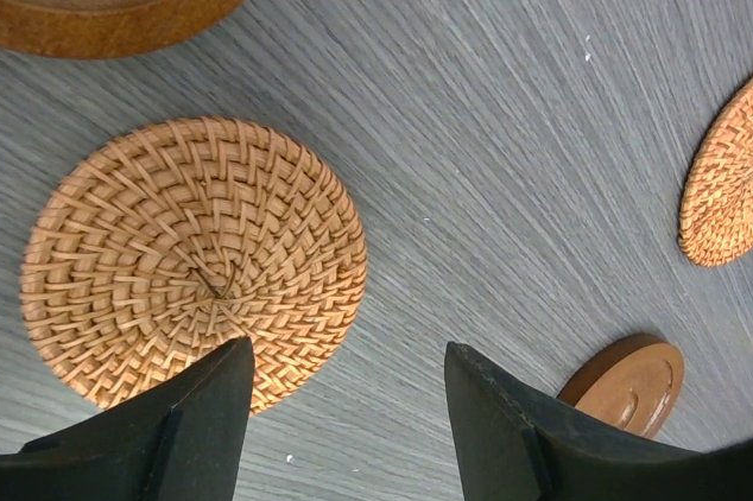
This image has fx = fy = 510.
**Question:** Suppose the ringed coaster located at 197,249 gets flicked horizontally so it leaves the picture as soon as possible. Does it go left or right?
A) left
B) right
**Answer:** A)

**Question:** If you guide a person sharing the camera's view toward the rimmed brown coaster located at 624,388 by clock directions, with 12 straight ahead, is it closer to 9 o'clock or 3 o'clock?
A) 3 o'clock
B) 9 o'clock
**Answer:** A)

